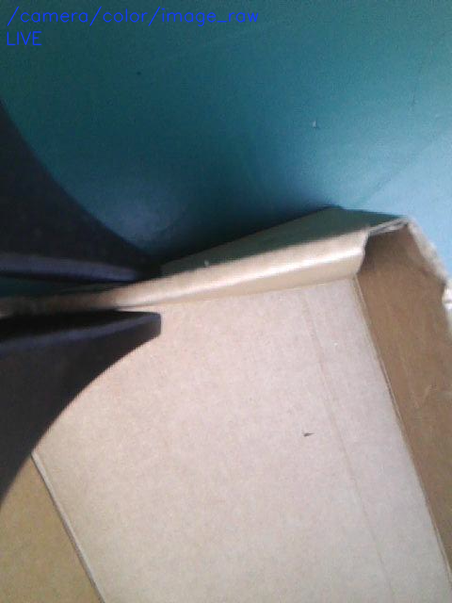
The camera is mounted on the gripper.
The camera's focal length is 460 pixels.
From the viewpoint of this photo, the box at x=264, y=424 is 213 millimeters away.
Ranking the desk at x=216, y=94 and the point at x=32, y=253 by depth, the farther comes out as the desk at x=216, y=94.
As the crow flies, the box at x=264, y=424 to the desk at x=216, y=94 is 142 millimeters.
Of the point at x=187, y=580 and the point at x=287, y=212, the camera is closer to the point at x=287, y=212.
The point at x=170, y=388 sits 214 millimeters from the camera.
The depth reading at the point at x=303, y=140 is 186 millimeters.
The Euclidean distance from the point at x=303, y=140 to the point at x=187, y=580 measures 218 millimeters.
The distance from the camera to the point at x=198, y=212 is 198 millimeters.
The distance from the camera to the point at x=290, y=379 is 206 millimeters.
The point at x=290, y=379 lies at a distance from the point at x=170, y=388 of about 55 millimeters.
